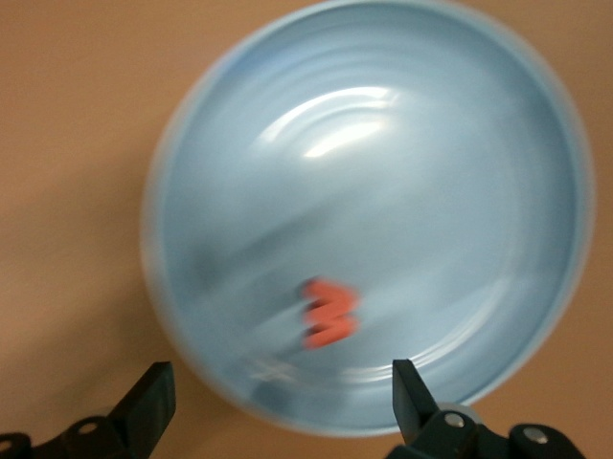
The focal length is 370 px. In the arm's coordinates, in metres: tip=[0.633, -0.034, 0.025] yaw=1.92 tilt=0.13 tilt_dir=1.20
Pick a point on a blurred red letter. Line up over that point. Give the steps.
Blurred red letter: at (329, 314)
Going straight down, the gripper lands at: (282, 339)
Gap right in the picture ~ 0.023 m
Gap up in the picture ~ 0.014 m
Picture right, in the arm's axes = (cos(yaw), sin(yaw)) = (cos(1.92), sin(1.92)) = (-0.342, 0.940)
Picture up, in the arm's axes = (-sin(yaw), cos(yaw)) = (-0.940, -0.342)
Move = gap right * picture right + gap up * picture up = 0.023 * (-0.342, 0.940) + 0.014 * (-0.940, -0.342) = (-0.021, 0.017) m
Goal = tip + move = (0.633, -0.034) + (-0.021, 0.017) = (0.612, -0.017) m
Length of the move = sqrt((-0.021)**2 + 0.017**2) = 0.027 m
Lined up before the move (within 0.02 m)? 0.027 >= 0.02, so no
